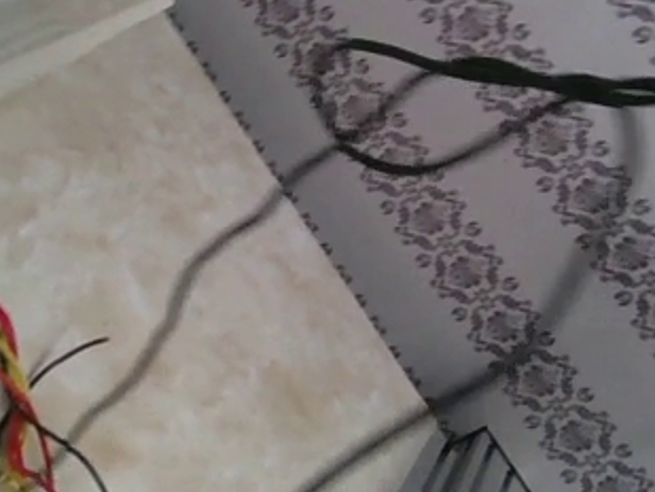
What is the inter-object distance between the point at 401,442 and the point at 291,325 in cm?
13.3

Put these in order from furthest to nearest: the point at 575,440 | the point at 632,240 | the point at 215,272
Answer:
1. the point at 575,440
2. the point at 632,240
3. the point at 215,272

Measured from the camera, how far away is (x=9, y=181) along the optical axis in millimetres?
470

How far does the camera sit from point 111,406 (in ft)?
1.459

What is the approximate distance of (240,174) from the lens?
68.6 cm

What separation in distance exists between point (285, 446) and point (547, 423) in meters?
0.325

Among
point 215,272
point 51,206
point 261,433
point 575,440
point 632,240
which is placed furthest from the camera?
point 575,440

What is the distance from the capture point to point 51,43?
42.4 centimetres

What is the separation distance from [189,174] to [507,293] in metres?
0.313

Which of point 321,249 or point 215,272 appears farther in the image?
point 321,249

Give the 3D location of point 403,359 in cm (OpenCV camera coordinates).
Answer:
(7.3, 10.8, 80.8)

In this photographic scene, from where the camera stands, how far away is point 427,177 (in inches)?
29.91

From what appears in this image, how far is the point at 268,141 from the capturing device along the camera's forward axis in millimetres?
806

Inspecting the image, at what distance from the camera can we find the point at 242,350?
56.0cm

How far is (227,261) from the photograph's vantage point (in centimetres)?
60.2

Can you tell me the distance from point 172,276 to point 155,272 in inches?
0.53

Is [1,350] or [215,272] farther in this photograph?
[215,272]

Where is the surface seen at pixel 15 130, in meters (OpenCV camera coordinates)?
(-0.187, -0.069, 0.495)

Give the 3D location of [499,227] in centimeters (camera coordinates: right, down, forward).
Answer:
(15.3, -1.7, 74.7)

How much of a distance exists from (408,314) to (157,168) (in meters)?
0.307

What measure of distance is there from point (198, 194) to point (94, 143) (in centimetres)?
9.6

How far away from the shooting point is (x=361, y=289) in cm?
80.7

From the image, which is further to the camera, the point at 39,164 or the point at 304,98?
the point at 304,98
